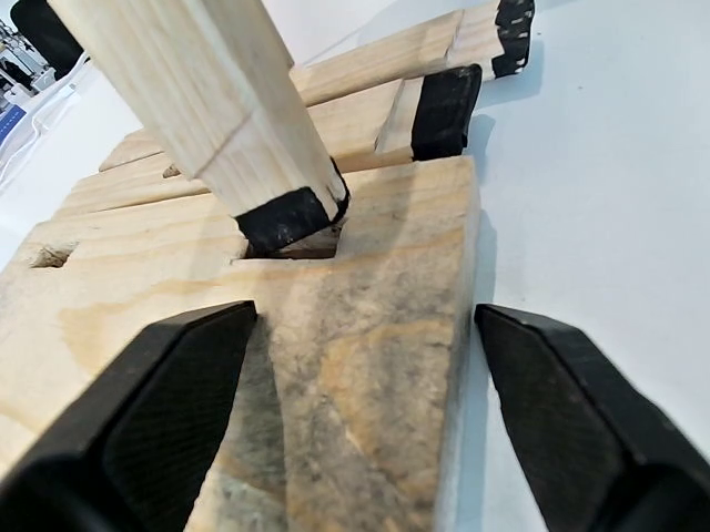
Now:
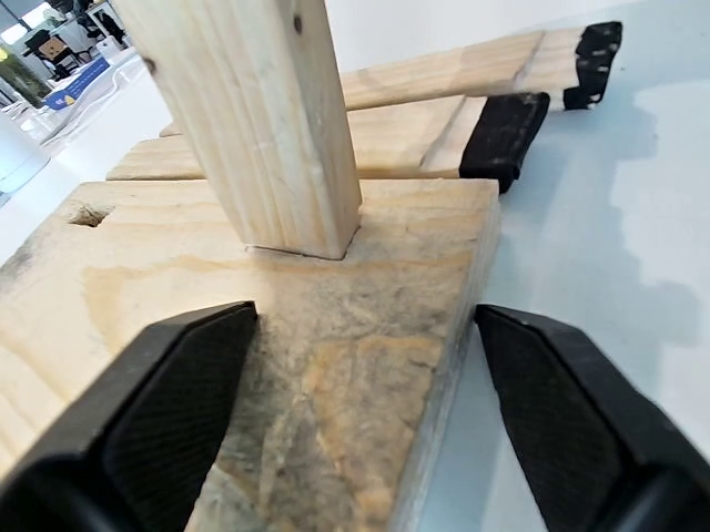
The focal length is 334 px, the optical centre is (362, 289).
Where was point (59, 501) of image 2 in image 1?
on the gripper
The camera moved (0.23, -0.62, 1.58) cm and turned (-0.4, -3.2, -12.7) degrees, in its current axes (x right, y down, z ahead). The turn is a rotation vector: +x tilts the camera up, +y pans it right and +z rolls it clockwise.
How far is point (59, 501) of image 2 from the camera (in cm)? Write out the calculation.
In image 1: it moves with the camera, so can't triangulate
Estimated depth ≈ 4.4 cm
